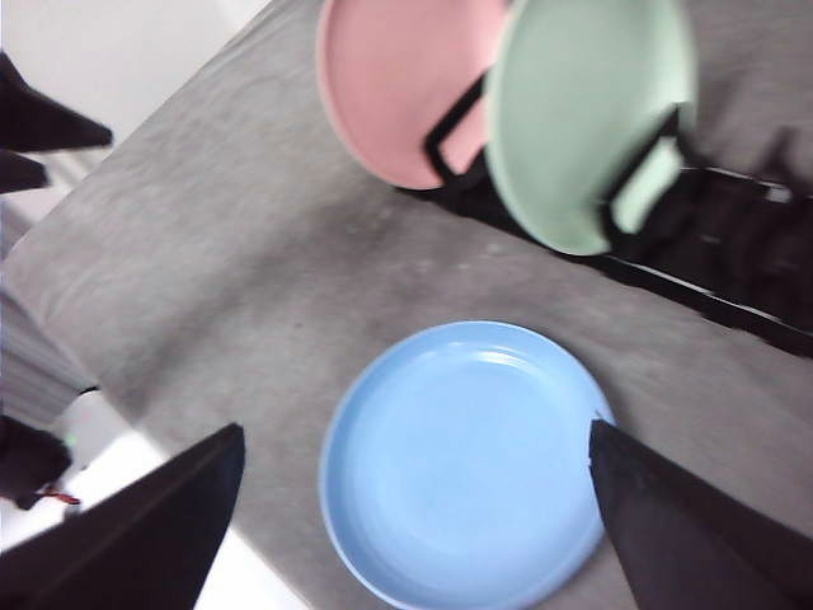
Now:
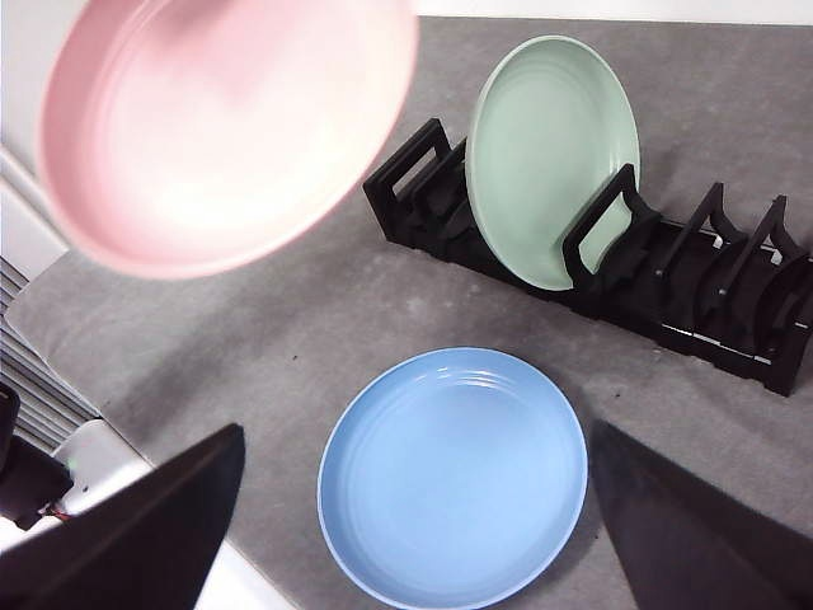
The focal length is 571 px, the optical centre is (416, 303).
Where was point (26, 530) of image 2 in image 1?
[26, 511]
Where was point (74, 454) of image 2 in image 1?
[71, 429]
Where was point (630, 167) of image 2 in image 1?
[676, 106]
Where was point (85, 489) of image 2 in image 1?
[84, 468]
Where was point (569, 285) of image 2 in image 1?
[600, 248]
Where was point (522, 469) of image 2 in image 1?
[545, 460]
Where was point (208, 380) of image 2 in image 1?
[207, 349]
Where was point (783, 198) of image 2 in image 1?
out of view
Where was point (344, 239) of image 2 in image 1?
[349, 190]
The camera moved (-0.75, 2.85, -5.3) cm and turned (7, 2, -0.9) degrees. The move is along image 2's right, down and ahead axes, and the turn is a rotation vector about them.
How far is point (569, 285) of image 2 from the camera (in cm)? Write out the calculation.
Same point in image 1: (600, 248)
Lens distortion: small
Corrected for the turn = (600, 248) rotated by (-7, -2, 0.9) degrees = (578, 321)
Shift in y = 321 − 285 = 36 px
Pixels from centre = 321 − 303 = 18 px
Depth = (focal length × move down − pixels from centre × move ahead) / shift = (571 × 2.85 − 18 × (-5.3)) / 36 = (1627.35 − (-95.4)) / 36 = 1722.75 / 36 = 47.9 cm
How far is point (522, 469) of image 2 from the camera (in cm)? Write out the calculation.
Same point in image 1: (545, 460)
Lens distortion: small
Corrected for the turn = (545, 460) rotated by (-7, -2, 0.9) degrees = (526, 539)
Shift in y = 539 − 469 = 70 px
Pixels from centre = 539 − 303 = 236 px
Depth = (focal length × move down − pixels from centre × move ahead) / shift = (571 × 2.85 − 236 × (-5.3)) / 70 = (1627.35 − (-1250.8)) / 70 = 2878.15 / 70 = 41.1 cm
